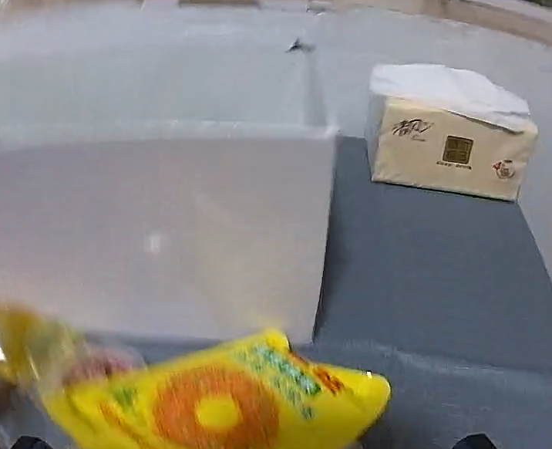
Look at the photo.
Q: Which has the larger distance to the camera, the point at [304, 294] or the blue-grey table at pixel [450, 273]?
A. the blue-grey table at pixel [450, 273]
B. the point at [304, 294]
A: A. the blue-grey table at pixel [450, 273]
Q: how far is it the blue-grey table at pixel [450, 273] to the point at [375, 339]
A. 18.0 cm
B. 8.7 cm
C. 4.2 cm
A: B. 8.7 cm
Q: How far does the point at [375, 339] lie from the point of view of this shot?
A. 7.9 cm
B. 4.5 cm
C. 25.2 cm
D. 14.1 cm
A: C. 25.2 cm
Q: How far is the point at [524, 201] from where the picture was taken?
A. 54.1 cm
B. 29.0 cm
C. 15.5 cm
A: A. 54.1 cm
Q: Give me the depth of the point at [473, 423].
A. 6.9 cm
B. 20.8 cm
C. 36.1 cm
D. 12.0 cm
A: B. 20.8 cm
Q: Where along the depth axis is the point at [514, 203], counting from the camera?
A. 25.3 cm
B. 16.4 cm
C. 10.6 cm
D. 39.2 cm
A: D. 39.2 cm
